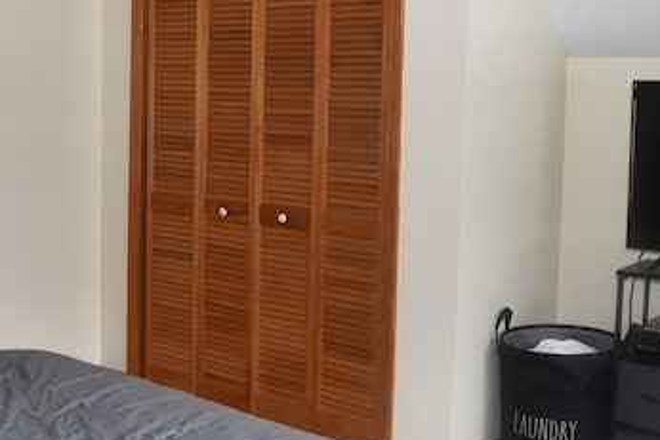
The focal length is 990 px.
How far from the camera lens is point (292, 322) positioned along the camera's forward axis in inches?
147

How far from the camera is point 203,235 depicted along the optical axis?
156 inches

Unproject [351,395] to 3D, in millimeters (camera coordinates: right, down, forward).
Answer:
(74, 620, 3597)

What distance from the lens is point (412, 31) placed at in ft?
10.9

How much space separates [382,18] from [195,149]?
992 mm

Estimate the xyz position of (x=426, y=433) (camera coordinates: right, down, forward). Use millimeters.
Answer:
(319, 716, 3442)

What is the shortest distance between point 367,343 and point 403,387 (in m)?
0.19

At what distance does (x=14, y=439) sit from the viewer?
207 cm

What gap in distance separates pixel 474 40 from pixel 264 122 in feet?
2.89

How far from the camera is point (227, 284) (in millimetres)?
3916

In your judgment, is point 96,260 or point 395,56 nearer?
point 395,56

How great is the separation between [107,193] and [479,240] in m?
1.72

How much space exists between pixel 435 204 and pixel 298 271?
0.63m

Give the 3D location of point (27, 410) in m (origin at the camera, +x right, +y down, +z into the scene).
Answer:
(-0.69, 0.44, 2.25)

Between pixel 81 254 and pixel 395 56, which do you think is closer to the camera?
pixel 395 56

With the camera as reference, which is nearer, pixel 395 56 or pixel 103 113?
pixel 395 56

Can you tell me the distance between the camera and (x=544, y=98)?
374 centimetres

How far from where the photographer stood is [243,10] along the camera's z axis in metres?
3.73

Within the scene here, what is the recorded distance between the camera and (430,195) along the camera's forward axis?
3341 millimetres

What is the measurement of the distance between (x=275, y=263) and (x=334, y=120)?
0.60 meters

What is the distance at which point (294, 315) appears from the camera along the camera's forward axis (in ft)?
12.2
